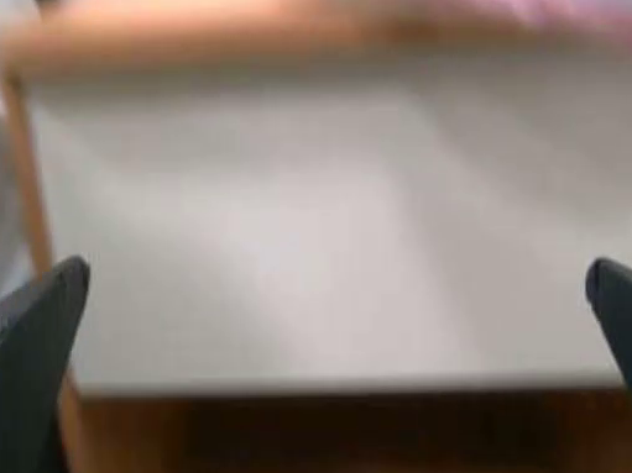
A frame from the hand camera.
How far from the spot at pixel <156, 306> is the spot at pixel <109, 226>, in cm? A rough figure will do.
4 cm
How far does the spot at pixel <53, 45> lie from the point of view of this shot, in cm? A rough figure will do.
27 cm
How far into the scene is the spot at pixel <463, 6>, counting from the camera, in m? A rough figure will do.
0.25 m
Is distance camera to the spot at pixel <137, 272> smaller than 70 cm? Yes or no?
yes
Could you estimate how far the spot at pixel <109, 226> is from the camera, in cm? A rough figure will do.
31 cm
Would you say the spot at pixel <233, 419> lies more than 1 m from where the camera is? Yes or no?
no
